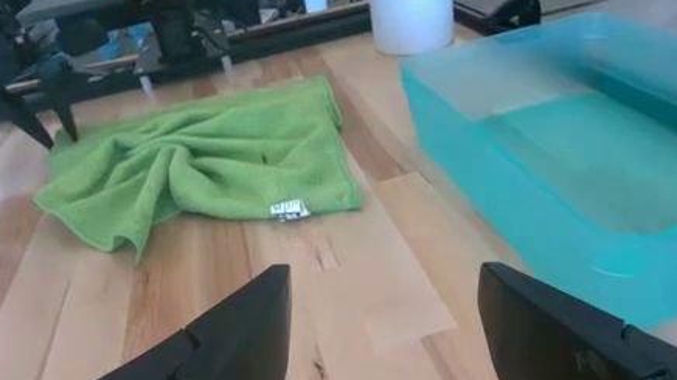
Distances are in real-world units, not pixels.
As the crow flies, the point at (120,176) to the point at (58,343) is 17.9 cm.
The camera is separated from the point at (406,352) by 24.8 cm.
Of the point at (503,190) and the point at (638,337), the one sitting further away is the point at (503,190).
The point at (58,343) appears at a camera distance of 29.1 cm.
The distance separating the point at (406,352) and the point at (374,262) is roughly 7.0 cm.
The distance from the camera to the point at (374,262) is 30.7 cm.
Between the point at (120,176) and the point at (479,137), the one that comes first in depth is the point at (479,137).
